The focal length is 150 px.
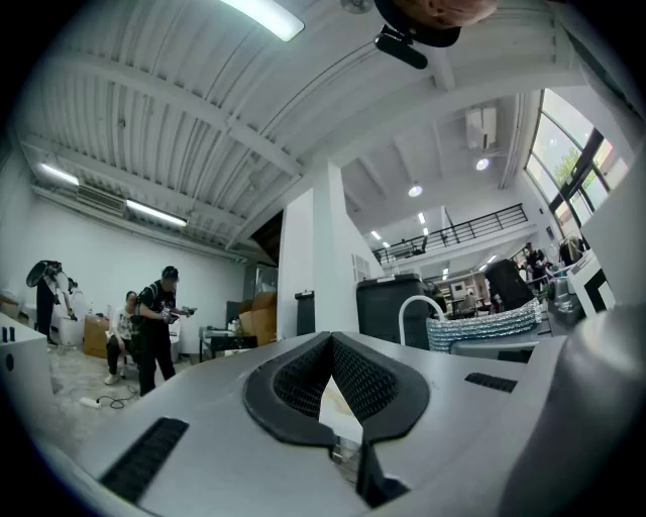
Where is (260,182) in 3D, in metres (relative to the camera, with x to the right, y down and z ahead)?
(-0.967, -1.120, 1.988)

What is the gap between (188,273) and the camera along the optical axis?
2.724 m

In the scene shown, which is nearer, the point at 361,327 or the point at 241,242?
the point at 361,327

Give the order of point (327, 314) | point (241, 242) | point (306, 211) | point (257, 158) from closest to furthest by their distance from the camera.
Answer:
point (327, 314)
point (257, 158)
point (306, 211)
point (241, 242)

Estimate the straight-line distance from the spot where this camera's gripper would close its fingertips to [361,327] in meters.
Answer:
1.111

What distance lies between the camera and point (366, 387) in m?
0.064

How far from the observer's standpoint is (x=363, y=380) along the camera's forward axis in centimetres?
6.7

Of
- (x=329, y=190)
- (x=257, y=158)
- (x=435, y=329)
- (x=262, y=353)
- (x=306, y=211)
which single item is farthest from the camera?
(x=306, y=211)

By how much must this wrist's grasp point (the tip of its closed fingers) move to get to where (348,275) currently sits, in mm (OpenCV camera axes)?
(154, 69, 1025)

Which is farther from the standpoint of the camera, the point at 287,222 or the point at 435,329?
the point at 287,222

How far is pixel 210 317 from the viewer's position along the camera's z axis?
2.863 m

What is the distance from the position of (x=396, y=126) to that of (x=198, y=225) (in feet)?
12.503

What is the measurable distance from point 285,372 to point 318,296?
3.280 ft

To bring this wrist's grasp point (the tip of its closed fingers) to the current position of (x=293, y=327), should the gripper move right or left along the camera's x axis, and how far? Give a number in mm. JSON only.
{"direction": "left", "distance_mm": 399}

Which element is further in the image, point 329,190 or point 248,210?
point 248,210

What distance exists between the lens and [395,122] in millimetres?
1052

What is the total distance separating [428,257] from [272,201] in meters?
5.238

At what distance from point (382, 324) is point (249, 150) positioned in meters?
2.269

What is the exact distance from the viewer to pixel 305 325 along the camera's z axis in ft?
4.744

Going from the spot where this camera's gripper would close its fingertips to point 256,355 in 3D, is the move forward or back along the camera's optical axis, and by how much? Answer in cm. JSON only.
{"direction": "back", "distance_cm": 4.1}

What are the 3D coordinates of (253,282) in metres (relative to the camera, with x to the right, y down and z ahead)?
(-1.233, 0.393, 2.404)

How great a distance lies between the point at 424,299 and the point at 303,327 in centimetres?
125.6

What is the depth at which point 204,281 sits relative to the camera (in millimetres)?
2981

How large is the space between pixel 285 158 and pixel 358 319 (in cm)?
189.7

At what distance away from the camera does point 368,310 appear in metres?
1.097

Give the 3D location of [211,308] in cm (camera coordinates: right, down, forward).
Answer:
(-267.3, 114.8, 294.2)

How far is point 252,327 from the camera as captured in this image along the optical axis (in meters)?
1.564
